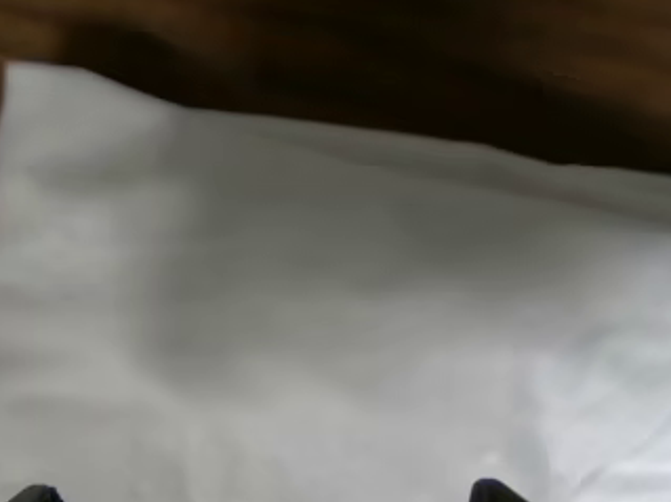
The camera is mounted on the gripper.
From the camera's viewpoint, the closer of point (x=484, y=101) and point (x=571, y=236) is point (x=571, y=236).
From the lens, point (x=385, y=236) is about 0.150 m away.
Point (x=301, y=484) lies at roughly 0.162 m from the camera.
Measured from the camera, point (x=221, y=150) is 0.150 m away.
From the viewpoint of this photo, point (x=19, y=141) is 0.148 m away.
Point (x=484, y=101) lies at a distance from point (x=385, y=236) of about 0.061 m.
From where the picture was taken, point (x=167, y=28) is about 0.185 m away.
